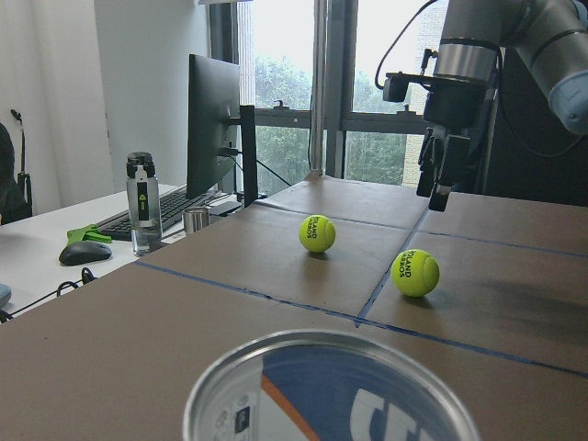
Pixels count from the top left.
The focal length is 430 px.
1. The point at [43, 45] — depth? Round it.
96 inches.
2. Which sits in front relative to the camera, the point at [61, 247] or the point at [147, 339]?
The point at [147, 339].
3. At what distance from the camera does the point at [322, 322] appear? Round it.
22 inches.
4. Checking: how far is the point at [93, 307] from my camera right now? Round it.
23 inches.
